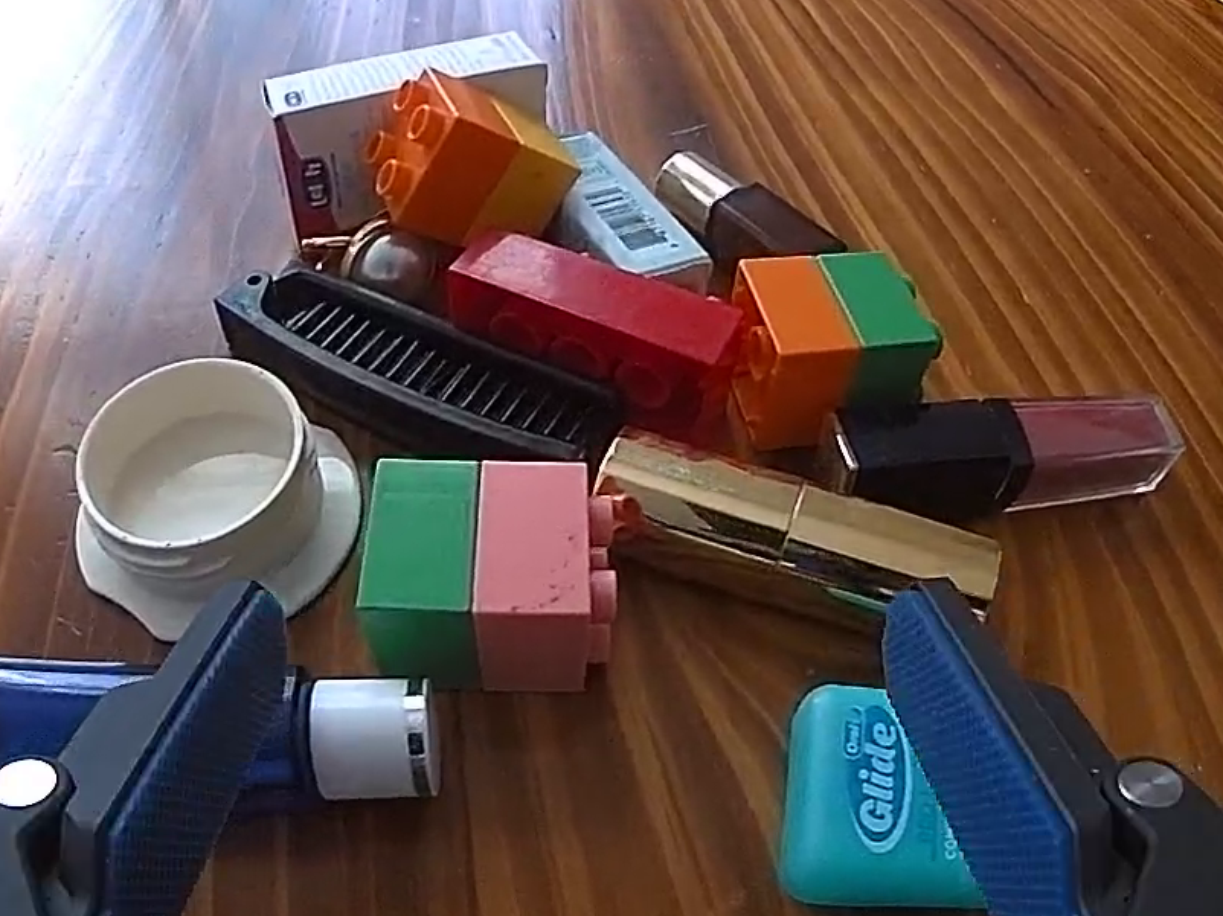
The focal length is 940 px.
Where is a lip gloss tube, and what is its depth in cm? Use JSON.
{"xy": [953, 462], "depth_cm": 18.3}
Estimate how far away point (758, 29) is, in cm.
37.4
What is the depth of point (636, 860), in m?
0.144
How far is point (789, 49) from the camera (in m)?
0.362
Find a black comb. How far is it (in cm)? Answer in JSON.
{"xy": [444, 392], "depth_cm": 20.3}
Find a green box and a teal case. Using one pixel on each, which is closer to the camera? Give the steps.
Green box: pixel (420, 523), depth: about 15.7 cm
Teal case: pixel (860, 819), depth: about 13.3 cm
Comparison: 13.3 < 15.7
Answer: teal case
